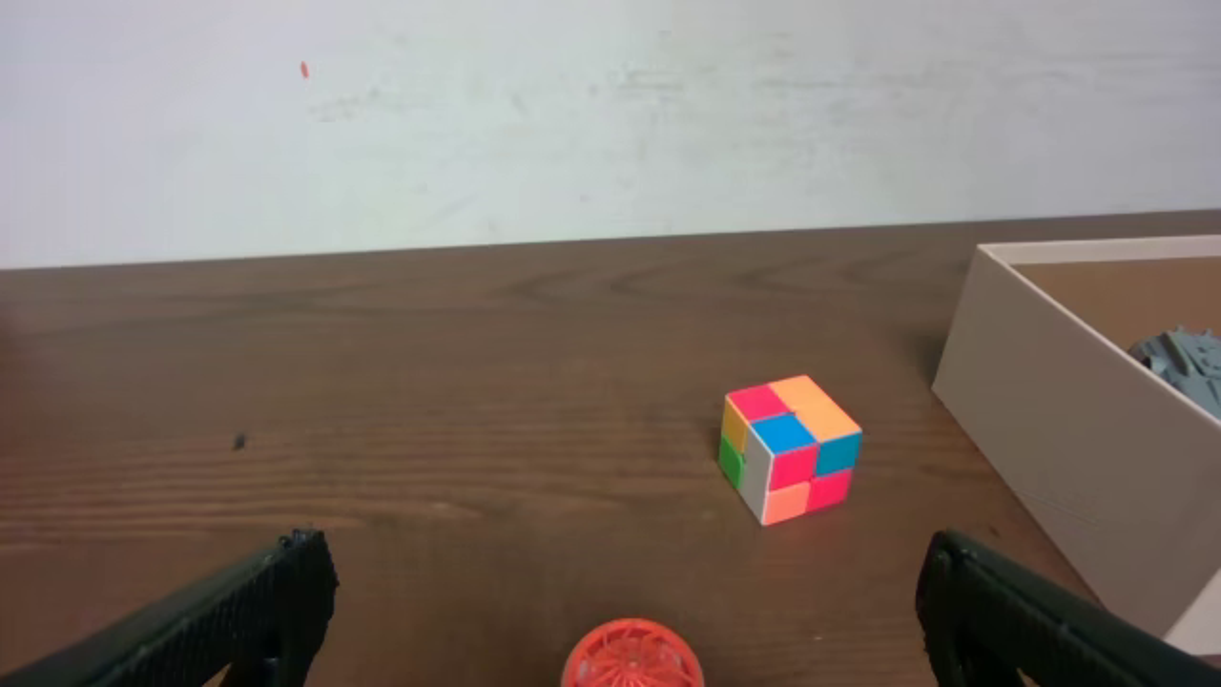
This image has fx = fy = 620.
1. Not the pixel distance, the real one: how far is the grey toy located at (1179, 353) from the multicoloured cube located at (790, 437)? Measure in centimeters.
20.6
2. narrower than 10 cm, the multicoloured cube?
Yep.
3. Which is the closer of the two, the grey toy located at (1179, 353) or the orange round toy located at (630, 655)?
orange round toy
